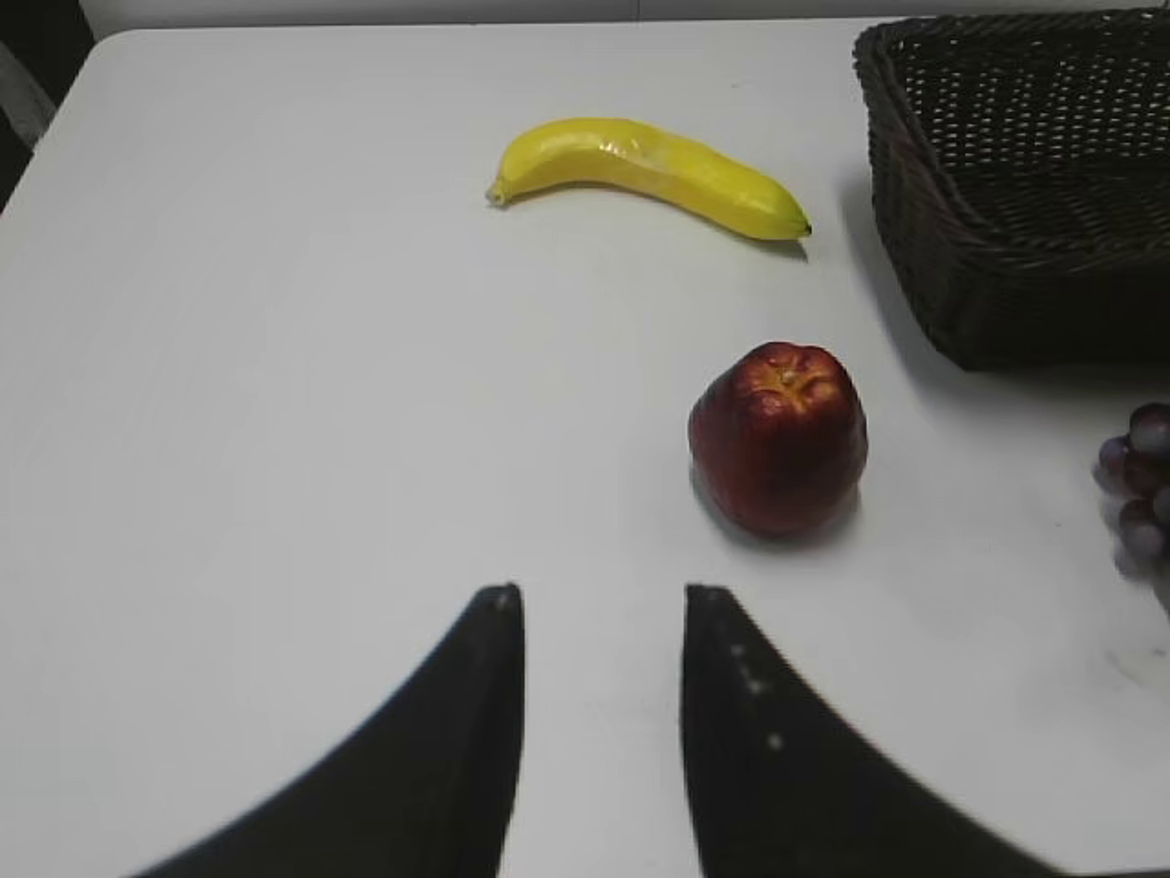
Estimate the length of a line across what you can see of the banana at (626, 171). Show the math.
True size ≈ 16.5 cm
Endpoints: (503, 154), (792, 194)
Size in pixels = √((792 - 503)² + (194 - 154)²) = 292 px
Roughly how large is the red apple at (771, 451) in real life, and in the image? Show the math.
True size ≈ 7.3 cm
Endpoints: (712, 502), (853, 383)
Size in pixels = √((853 - 712)² + (502 - 383)²) = 185 px
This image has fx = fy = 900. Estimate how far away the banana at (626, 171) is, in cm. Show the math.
Distance = focal length × true size / size in pixels = 900 × 16.5 / 292 = 50.9 cm
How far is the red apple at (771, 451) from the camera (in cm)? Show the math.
Distance = focal length × true size / size in pixels = 900 × 7.3 / 185 = 35.5 cm
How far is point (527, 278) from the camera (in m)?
0.49
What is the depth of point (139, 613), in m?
0.37
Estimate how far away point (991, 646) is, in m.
0.34
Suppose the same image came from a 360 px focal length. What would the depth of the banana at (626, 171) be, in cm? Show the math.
Distance = focal length × true size / size in pixels = 360 × 16.5 / 292 = 20.3 cm
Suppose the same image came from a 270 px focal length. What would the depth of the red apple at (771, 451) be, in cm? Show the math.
Distance = focal length × true size / size in pixels = 270 × 7.3 / 185 = 10.7 cm
